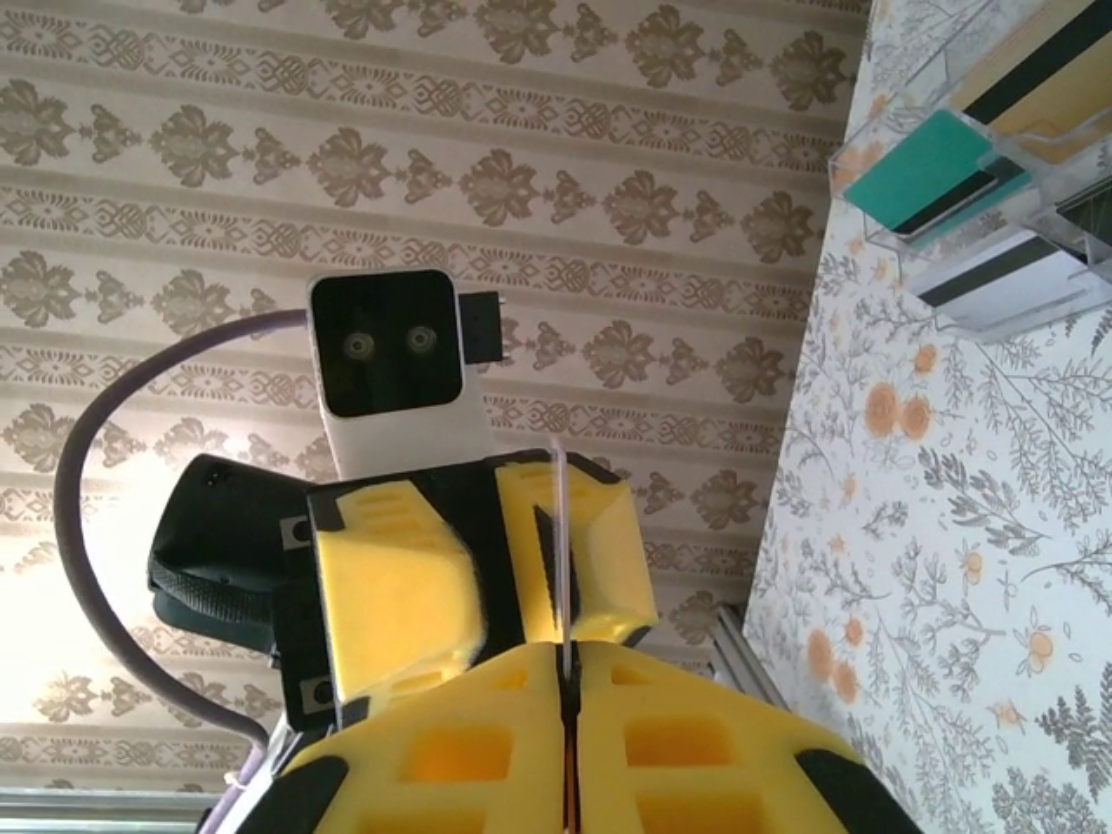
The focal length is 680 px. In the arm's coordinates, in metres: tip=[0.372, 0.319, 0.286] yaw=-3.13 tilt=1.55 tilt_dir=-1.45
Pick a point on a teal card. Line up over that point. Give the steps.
Teal card: pixel (921, 165)
Going straight down, the gripper lands: right of the picture
Gap right in the picture ≈ 0.040 m, ignoring height (the point only appears left of the landing spot because of the viewpoint)
Gap up in the picture ≈ 0.288 m
Picture right, in the arm's axes = (cos(yaw), sin(yaw)) = (cos(-3.13), sin(-3.13)) = (-1.000, -0.012)
Picture up, in the arm's axes = (-sin(yaw), cos(yaw)) = (0.012, -1.000)
Move = gap right · picture right + gap up · picture up = 0.040 · (-1.000, -0.012) + 0.288 · (0.012, -1.000) = (-0.037, -0.288) m
Goal = tip + move = (0.372, 0.319) + (-0.037, -0.288) = (0.335, 0.031) m
Length of the move = √((-0.037)² + (-0.288)²) = 0.290 m
Already lined up (within 0.02 m)? 0.290 ≥ 0.02, so no
